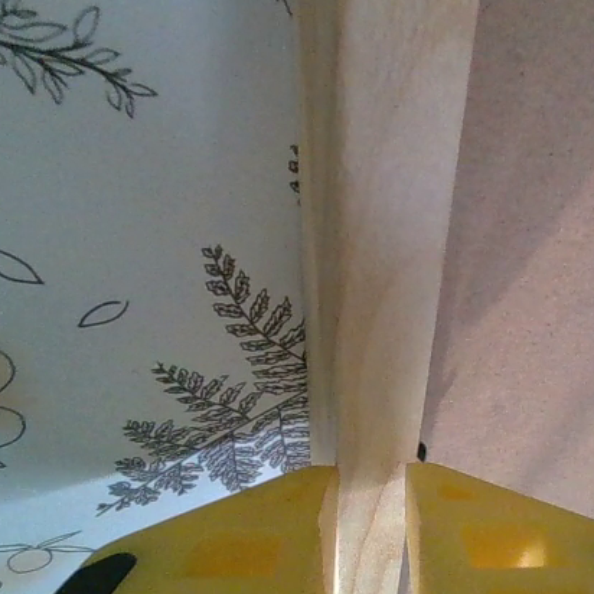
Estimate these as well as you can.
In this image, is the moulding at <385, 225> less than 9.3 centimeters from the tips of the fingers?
Yes

